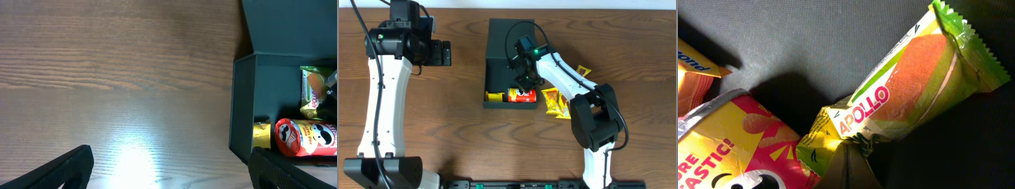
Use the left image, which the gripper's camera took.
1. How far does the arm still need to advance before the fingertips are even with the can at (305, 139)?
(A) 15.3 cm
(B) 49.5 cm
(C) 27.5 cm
A
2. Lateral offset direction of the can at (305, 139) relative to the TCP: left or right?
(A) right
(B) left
A
